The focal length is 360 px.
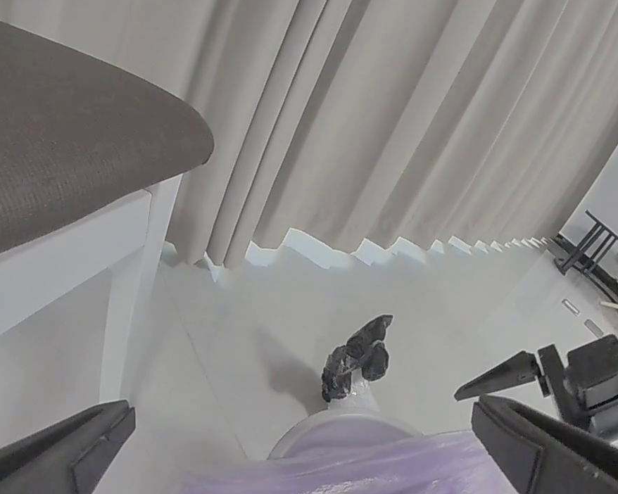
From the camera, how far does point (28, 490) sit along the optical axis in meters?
0.049

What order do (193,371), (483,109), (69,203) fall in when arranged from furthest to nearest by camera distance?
(483,109) → (193,371) → (69,203)

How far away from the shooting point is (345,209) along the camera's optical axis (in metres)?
0.976

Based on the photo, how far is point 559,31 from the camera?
3.344 feet

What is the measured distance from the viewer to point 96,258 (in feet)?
0.615

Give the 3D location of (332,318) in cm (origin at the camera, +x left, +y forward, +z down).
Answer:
(-5.6, 84.6, 16.7)

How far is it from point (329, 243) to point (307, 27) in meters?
0.595

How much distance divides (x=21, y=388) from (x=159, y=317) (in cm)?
26.9

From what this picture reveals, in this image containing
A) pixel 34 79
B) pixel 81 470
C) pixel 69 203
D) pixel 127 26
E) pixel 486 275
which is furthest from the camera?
pixel 486 275

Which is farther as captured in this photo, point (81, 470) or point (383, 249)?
point (383, 249)

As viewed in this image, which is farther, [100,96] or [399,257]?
[399,257]

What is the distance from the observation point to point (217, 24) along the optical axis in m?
0.533

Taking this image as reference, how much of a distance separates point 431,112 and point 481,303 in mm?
743

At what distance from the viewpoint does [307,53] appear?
563 millimetres

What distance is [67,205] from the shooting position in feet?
0.384

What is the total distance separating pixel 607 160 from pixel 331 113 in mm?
2838

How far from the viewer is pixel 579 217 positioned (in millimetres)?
2651

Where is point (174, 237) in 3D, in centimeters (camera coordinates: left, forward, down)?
(27.8, 73.0, -1.8)

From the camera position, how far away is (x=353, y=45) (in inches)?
25.89

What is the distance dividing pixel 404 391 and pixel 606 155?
9.031 ft

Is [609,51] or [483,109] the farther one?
[609,51]

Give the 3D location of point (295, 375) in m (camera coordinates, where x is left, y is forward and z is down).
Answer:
(0.024, 0.662, 0.240)

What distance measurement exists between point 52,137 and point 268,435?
54.3 cm
